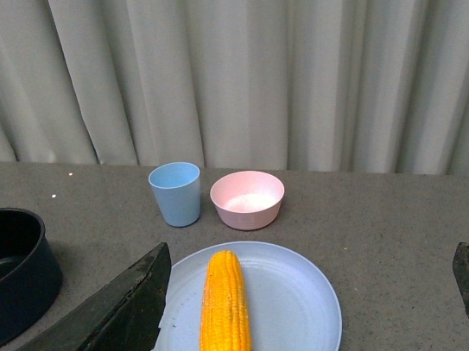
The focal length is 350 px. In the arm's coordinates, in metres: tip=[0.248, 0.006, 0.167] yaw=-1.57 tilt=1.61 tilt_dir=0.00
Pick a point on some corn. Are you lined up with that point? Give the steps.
Corn: at (225, 338)
Going straight down, the gripper lands: below the picture
Error right in the picture ~ -0.064 m
Error up in the picture ~ 0.140 m
Picture right, in the arm's axes = (cos(yaw), sin(yaw)) = (cos(-1.57), sin(-1.57)) = (0.001, -1.000)
Picture up, in the arm's axes = (-sin(yaw), cos(yaw)) = (1.000, 0.001)
Move = error right * picture right + error up * picture up = -0.064 * (0.001, -1.000) + 0.140 * (1.000, 0.001) = (0.140, 0.064) m
Target = tip + move = (0.248, 0.006) + (0.140, 0.064) = (0.388, 0.070) m
Distance to move = sqrt(0.140**2 + 0.064**2) = 0.154 m
Lined up (within 0.02 m)? 0.154 >= 0.02, so no
